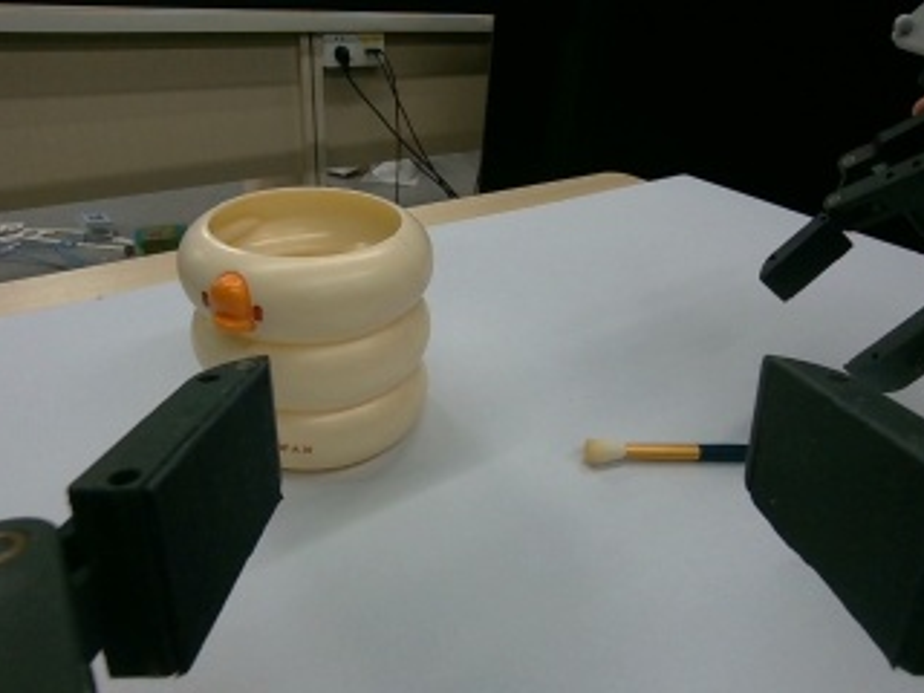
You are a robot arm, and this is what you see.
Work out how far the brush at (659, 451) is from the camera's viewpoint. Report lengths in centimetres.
28.6 cm.
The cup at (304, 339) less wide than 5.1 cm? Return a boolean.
False
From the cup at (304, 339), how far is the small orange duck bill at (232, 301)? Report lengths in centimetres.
2.8 cm.
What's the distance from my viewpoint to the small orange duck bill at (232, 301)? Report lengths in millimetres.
215 mm.
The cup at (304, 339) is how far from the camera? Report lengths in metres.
0.227 m.
